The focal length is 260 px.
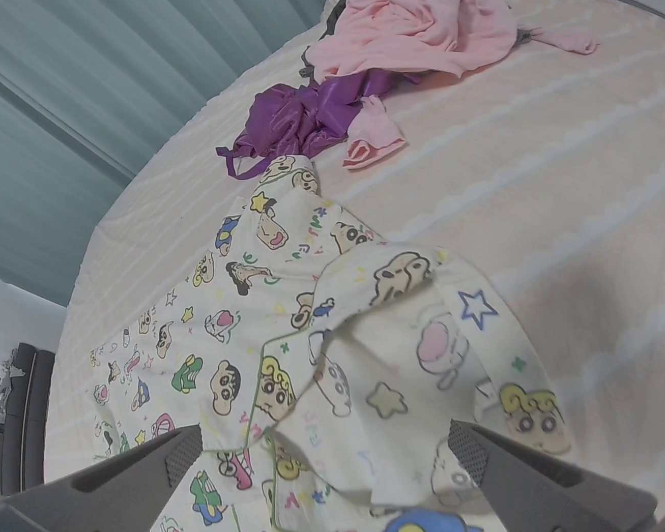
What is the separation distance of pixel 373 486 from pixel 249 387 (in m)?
0.124

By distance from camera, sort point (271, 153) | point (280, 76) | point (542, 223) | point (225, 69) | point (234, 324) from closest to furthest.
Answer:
point (542, 223) < point (234, 324) < point (271, 153) < point (280, 76) < point (225, 69)

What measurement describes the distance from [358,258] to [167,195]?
0.600 metres

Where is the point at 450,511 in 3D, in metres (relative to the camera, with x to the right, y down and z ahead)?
(0.065, 0.126, 0.096)

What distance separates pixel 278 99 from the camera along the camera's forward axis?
0.999 ft

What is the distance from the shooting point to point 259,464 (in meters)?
0.160

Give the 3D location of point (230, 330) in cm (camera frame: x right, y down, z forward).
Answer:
(-9.8, 6.1, 23.8)

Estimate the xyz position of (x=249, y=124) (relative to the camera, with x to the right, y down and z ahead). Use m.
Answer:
(-0.115, -0.204, 0.345)

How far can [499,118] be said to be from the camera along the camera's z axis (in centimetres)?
22.8

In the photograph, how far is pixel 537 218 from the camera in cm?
16.9

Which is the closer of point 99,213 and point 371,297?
point 371,297

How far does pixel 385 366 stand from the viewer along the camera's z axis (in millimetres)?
160

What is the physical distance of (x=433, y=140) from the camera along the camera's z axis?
252 mm

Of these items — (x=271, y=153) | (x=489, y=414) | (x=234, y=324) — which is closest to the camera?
(x=489, y=414)

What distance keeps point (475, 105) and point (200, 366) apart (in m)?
0.406

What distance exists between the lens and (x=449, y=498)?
101mm

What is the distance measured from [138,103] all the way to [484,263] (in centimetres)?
158.6

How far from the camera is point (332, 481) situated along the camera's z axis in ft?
0.445

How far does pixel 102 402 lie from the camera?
0.315 meters

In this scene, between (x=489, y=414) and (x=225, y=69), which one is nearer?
(x=489, y=414)

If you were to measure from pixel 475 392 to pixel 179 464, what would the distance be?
0.501 ft

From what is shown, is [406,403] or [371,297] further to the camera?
[371,297]

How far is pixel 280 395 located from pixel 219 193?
1.159 ft
